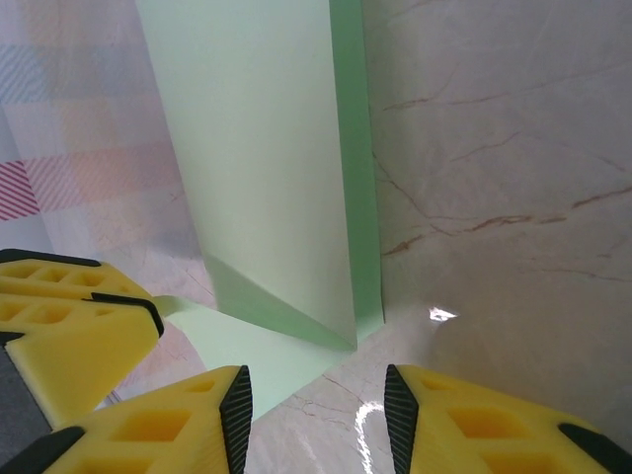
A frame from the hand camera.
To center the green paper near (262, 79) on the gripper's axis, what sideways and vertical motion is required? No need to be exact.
Left by 0.02 metres, up by 0.06 metres.

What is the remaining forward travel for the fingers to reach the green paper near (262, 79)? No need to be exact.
Approx. 0.05 metres.

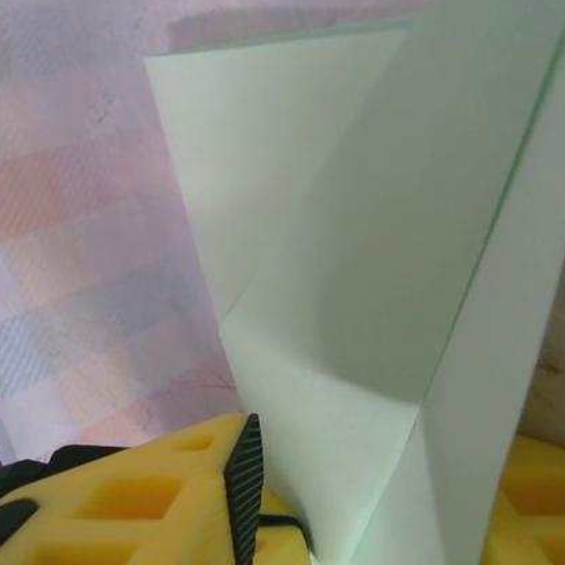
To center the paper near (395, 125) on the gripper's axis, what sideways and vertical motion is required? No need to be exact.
Right by 0.01 metres, up by 0.05 metres.

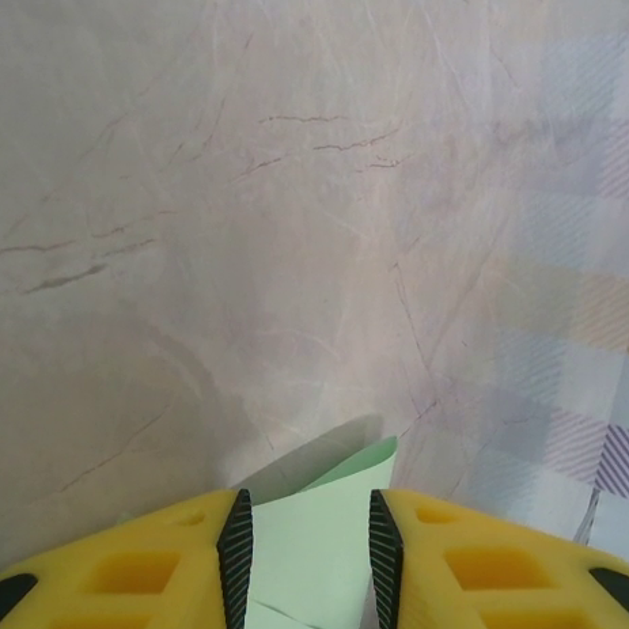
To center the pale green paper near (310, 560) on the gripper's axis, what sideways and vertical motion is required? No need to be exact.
Right by 0.00 metres, down by 0.03 metres.

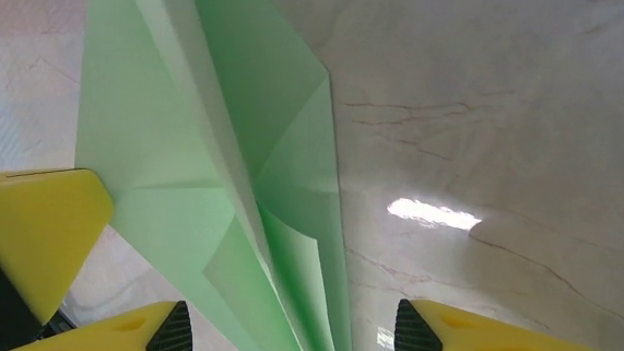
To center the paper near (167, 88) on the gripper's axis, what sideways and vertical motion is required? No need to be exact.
Left by 0.04 metres, up by 0.03 metres.

